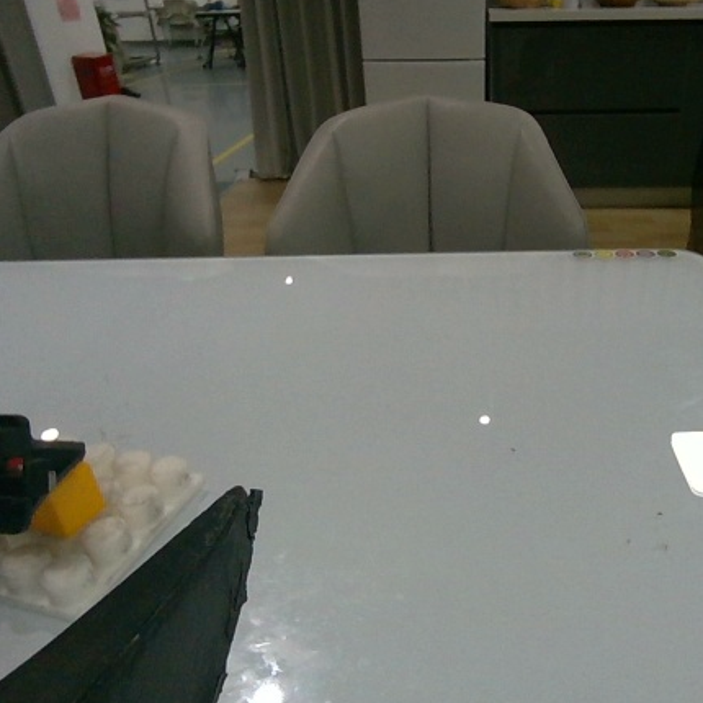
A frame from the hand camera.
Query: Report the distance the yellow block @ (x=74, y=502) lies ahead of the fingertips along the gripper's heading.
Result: 221 millimetres
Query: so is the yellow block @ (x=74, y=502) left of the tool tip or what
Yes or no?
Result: yes
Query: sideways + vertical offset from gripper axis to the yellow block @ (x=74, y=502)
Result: 238 millimetres left / 213 millimetres down
